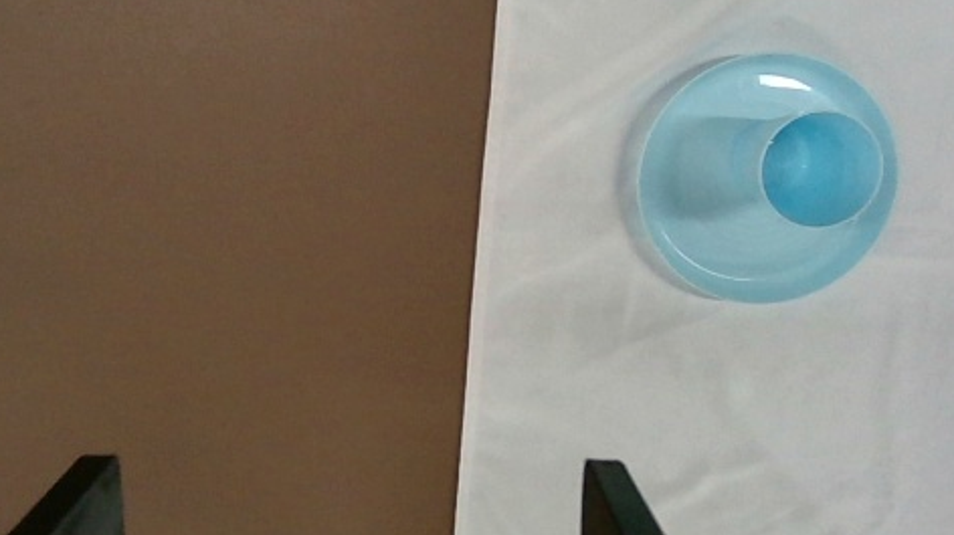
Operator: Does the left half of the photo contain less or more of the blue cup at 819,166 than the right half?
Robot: Less.
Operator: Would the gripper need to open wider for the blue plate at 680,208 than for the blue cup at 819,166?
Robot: Yes.
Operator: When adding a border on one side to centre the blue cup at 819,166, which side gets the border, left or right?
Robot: Right.
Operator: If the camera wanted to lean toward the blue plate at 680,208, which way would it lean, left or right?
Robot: Right.
